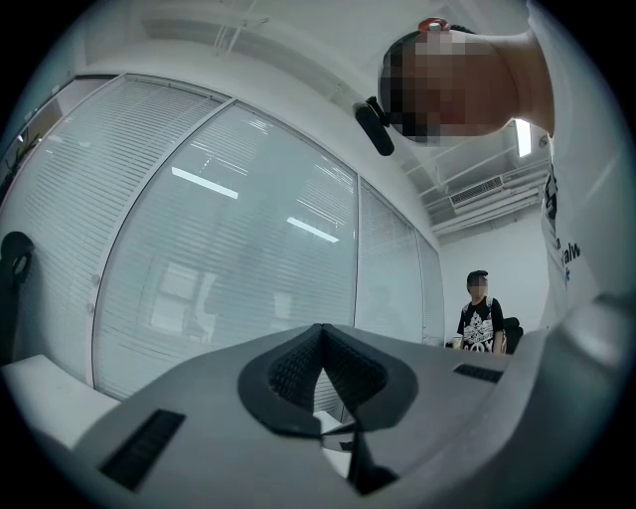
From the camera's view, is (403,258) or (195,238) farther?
(403,258)

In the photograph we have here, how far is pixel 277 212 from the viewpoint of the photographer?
62.6 cm

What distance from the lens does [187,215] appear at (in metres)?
0.410

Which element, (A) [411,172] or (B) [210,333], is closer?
(B) [210,333]

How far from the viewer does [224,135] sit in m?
0.539

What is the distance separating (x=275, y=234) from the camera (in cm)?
59.9

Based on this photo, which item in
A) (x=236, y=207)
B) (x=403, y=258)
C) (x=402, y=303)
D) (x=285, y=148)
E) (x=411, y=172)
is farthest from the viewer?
(x=411, y=172)

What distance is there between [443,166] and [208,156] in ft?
8.924

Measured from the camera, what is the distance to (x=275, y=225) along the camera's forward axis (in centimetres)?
60.8

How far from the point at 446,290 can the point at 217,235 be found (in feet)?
9.019

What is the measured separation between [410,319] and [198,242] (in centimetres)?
144.4

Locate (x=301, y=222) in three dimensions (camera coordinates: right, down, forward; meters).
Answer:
(-0.087, -0.140, 0.687)

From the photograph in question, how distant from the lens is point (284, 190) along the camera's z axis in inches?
26.56

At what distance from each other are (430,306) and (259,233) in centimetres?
182.6

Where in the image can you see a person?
(482, 315)

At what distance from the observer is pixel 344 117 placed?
4.413 ft

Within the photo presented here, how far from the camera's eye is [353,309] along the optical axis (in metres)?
0.739

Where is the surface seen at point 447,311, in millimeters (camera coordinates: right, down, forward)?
(1866, 874, 1729)
